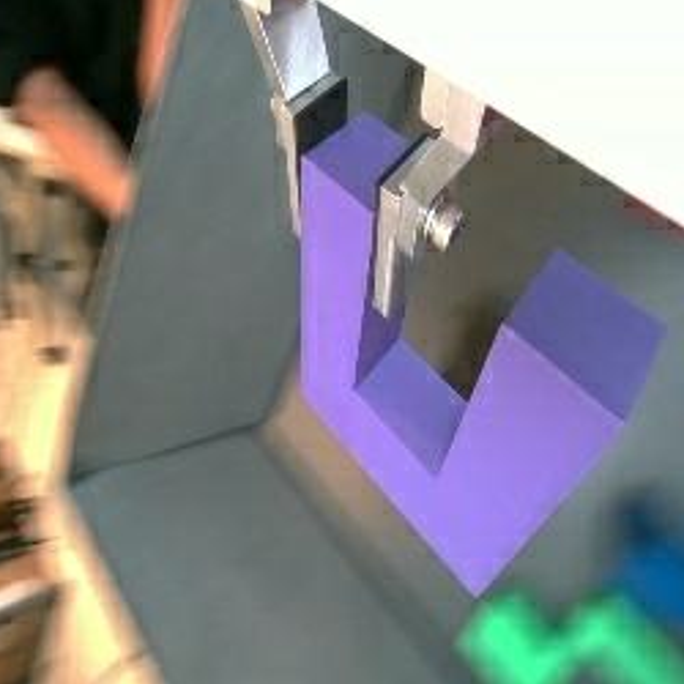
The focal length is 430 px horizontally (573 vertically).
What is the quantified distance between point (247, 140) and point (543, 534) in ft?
1.281

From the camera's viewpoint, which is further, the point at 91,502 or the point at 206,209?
the point at 91,502

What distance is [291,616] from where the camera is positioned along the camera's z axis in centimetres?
43.4

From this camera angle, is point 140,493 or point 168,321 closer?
point 168,321

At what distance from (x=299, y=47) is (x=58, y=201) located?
7.967 feet

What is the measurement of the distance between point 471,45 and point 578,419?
0.067 m

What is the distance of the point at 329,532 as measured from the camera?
0.475m

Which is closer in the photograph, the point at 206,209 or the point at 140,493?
the point at 206,209

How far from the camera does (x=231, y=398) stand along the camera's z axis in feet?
1.652

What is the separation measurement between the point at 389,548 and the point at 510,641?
0.129 m

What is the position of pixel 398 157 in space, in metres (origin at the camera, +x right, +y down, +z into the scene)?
(0.017, -0.042, 0.130)

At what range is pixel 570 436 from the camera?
10.4 cm

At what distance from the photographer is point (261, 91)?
41.2cm

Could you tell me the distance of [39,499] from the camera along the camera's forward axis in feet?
6.607

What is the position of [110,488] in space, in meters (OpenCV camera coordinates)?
(-0.270, 0.129, 0.490)

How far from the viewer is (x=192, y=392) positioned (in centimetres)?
49.4

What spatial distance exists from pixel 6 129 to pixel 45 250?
83.6 centimetres

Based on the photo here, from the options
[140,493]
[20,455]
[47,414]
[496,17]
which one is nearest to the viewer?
[496,17]

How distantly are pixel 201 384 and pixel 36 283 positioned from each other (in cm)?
219.9

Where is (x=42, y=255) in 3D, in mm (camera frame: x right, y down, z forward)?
(-1532, -331, 2123)

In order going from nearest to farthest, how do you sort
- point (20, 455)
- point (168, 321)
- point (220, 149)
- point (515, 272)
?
point (515, 272) → point (220, 149) → point (168, 321) → point (20, 455)

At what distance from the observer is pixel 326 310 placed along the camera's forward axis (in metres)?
0.161

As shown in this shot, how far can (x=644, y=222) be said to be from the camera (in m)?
0.339
